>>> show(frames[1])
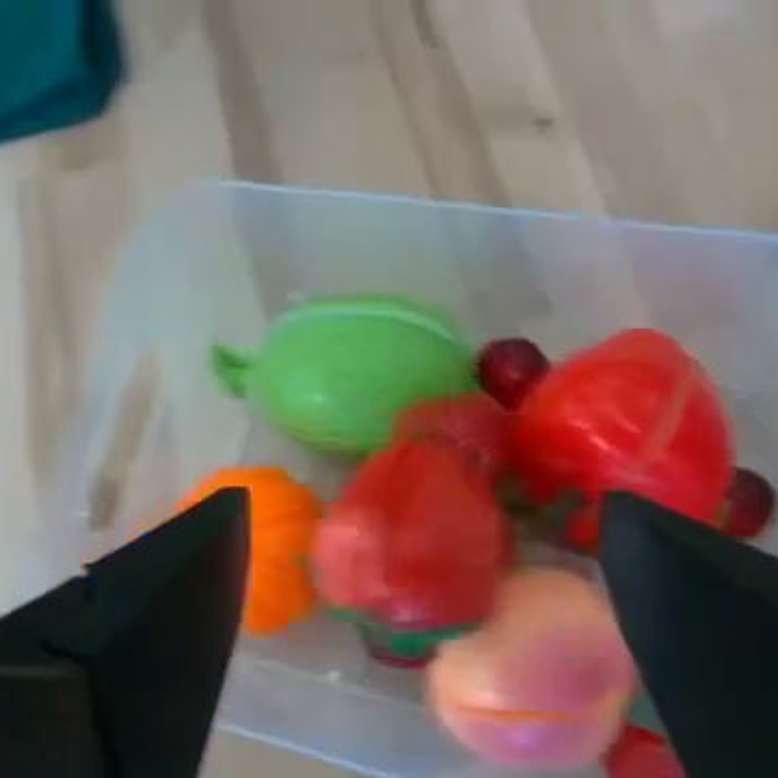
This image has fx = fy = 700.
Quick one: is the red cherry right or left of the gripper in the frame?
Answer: right
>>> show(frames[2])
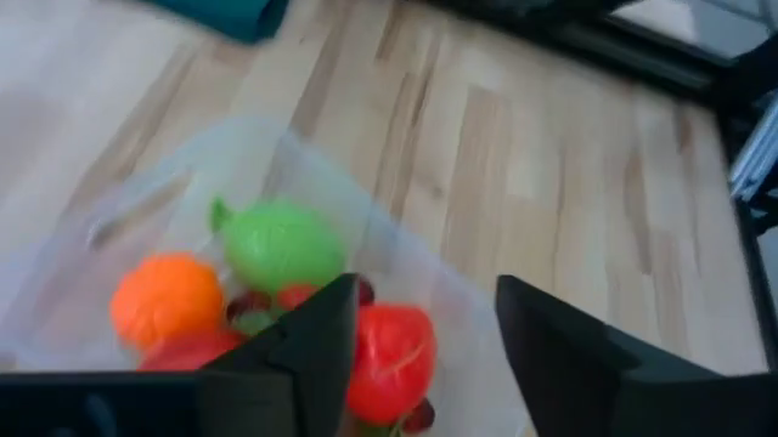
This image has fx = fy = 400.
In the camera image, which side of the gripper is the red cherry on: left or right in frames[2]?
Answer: left
